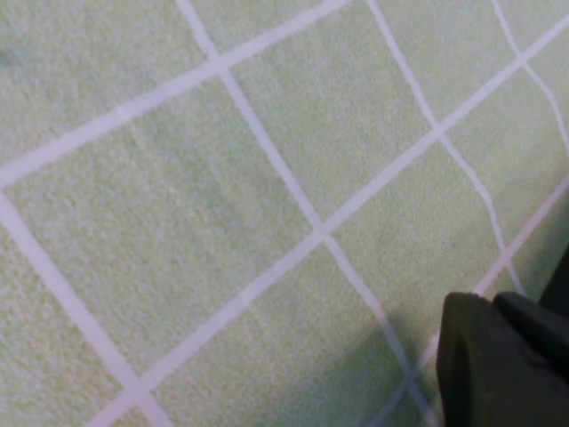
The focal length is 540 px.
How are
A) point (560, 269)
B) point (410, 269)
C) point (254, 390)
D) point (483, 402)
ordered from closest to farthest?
point (483, 402) → point (254, 390) → point (410, 269) → point (560, 269)

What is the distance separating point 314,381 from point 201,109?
2.23 inches

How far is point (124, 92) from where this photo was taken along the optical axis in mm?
93

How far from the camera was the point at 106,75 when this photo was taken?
9.2 centimetres

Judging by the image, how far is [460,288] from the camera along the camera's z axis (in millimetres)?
131

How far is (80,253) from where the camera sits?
3.39 inches

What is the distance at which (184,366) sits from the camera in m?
0.092

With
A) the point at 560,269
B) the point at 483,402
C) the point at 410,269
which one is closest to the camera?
the point at 483,402

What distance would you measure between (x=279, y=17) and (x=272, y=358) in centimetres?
7.0

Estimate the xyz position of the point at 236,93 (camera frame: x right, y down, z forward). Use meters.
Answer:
(-0.009, -0.025, 0.106)

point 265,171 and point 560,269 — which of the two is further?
point 560,269

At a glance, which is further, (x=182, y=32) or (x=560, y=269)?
(x=560, y=269)

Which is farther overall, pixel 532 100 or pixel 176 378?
pixel 532 100

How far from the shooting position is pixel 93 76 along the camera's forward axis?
9.1cm

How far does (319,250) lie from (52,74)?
59 mm

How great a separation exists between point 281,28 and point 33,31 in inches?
1.93

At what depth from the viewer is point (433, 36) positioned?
0.458 ft

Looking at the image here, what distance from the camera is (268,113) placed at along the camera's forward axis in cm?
10.9

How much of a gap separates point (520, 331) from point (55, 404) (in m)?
0.081

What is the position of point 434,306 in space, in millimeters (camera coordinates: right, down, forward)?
(36, 20, 125)

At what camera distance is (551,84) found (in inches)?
6.52

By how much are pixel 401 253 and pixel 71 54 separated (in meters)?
0.078

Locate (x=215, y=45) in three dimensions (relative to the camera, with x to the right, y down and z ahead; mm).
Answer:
(-13, -34, 104)
